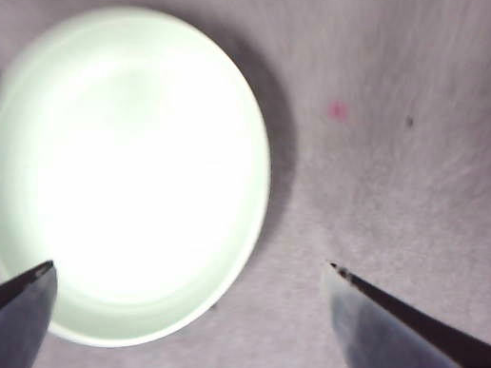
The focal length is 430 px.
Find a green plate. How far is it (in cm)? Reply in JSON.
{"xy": [119, 173], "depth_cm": 28.4}
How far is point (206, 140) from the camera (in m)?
0.26
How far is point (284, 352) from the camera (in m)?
0.24
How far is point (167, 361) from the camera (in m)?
0.27
